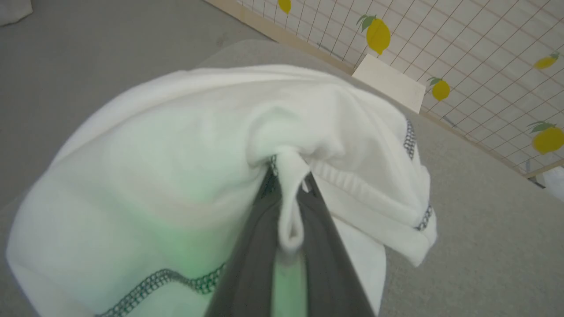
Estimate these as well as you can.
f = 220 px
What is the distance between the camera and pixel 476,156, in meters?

0.254 m

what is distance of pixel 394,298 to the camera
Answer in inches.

5.9 in

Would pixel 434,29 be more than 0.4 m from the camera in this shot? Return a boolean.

true

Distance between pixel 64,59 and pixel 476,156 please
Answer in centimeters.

108.6 cm

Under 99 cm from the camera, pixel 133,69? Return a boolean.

true

